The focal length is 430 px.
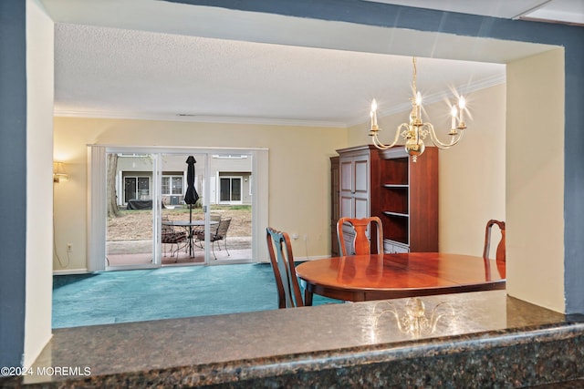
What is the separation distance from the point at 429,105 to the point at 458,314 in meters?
4.44

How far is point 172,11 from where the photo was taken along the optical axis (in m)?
1.00

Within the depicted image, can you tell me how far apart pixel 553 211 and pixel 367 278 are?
59.4 inches

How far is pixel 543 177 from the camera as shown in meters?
1.29

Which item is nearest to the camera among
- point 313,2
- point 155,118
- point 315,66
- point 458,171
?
point 313,2

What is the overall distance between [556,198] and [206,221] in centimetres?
633

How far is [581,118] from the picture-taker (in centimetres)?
125

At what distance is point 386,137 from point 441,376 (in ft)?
17.7

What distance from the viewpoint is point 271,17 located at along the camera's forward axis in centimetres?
105

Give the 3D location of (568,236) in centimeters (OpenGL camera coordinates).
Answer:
(80, -12, -125)

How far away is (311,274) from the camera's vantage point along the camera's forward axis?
2.80 meters

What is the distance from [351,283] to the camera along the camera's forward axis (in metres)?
2.53

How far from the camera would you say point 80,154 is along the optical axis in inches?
253

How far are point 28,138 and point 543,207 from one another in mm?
1366

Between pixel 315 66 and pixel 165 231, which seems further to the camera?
pixel 165 231

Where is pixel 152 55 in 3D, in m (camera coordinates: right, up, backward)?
(-1.16, 1.17, -3.60)

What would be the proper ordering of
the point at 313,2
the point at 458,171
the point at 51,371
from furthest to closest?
1. the point at 458,171
2. the point at 313,2
3. the point at 51,371

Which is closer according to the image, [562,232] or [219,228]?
[562,232]

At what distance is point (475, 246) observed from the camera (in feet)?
14.9

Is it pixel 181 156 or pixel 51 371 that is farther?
pixel 181 156

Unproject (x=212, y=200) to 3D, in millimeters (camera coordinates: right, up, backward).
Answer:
(-1364, -109, -7348)

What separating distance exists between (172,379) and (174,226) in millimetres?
6547

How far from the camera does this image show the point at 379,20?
1110 millimetres
